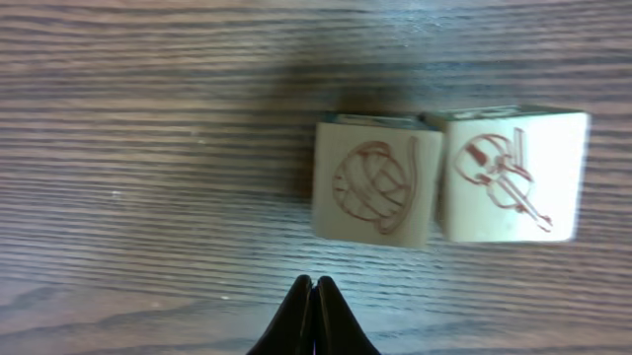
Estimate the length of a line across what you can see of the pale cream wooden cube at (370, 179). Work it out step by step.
Real size ≈ 2.9 cm
Edges: (314, 174), (437, 185)
Apparent size = √((437 − 314)² + (185 − 174)²) = 123 px
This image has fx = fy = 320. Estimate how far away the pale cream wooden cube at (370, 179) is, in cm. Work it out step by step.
Depth = focal length × real size ÷ apparent size = 320 × 2.9 ÷ 123 = 7.5 cm
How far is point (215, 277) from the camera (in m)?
0.128
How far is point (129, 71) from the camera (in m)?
0.110
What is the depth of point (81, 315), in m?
0.143
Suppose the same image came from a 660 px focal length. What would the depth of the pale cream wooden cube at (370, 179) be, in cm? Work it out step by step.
Depth = focal length × real size ÷ apparent size = 660 × 2.9 ÷ 123 = 15.6 cm
